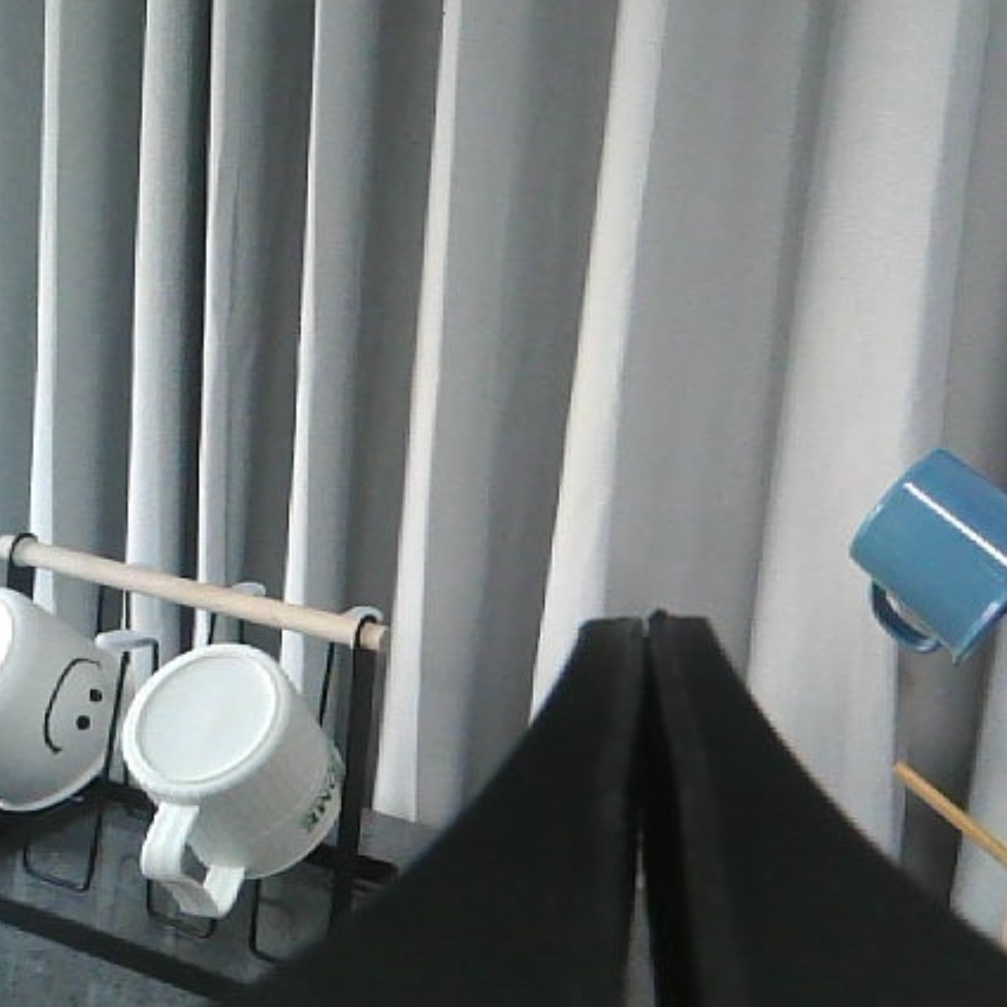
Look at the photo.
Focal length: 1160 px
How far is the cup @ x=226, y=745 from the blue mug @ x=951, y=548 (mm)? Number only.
333

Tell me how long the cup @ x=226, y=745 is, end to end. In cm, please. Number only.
11.7

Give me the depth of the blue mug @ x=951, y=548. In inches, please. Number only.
19.2

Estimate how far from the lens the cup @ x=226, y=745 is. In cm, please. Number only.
53.1

